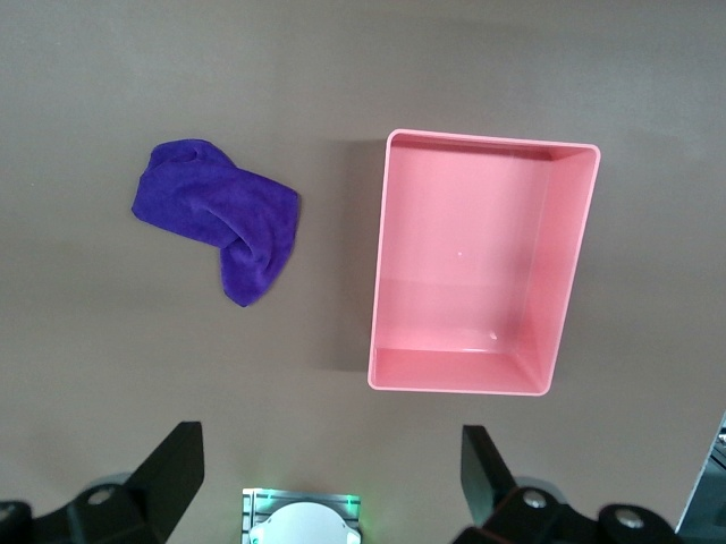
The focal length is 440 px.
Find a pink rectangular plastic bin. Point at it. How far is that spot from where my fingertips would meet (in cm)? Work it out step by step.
Where the fingertips would meet: at (336, 433), depth: about 16.4 cm
Pink rectangular plastic bin: at (484, 214), depth: about 59.7 cm
Forward = object depth - fingertip depth = 59.7 - 16.4 = 43.3 cm
Right of the fingertips: about 17.3 cm
Down from the fingertips: about -14.0 cm
Total distance = sqrt(forward^2 + right^2 + down^2) = sqrt(43.3^2 + 17.3^2 + (-14.0)^2) = 48.7 cm
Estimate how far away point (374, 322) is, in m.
0.538
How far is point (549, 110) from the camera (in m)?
0.563
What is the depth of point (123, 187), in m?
0.576
